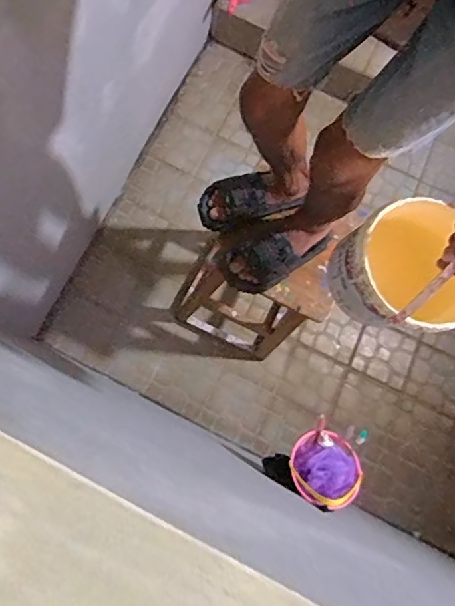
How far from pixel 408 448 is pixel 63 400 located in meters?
1.223

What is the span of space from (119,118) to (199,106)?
1.811 ft

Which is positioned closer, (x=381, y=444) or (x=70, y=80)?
(x=70, y=80)

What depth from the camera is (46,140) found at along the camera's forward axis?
110.7 cm

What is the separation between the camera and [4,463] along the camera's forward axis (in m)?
0.356

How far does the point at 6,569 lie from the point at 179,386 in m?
1.600

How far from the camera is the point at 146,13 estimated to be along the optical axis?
1238mm

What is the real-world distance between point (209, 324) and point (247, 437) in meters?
0.391

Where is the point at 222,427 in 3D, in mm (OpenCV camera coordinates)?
(-25, 413, 1803)

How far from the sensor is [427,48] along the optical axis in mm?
567

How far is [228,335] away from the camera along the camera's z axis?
1843mm

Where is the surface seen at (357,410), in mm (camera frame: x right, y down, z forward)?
(453, 371, 1930)

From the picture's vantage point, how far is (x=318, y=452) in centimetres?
124.4

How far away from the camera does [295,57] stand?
63.2 centimetres

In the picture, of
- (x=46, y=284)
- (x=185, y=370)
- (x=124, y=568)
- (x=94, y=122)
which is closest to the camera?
(x=124, y=568)

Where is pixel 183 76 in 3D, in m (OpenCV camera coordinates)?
(-0.180, -0.922, 1.952)

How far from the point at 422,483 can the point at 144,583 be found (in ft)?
6.059

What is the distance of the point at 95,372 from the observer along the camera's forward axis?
5.757 ft

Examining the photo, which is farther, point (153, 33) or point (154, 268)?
point (154, 268)

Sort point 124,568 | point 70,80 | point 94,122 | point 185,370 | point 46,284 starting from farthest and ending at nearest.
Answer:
point 185,370, point 46,284, point 94,122, point 70,80, point 124,568

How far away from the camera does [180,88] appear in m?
1.967

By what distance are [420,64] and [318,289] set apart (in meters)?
0.661

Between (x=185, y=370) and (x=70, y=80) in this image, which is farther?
(x=185, y=370)
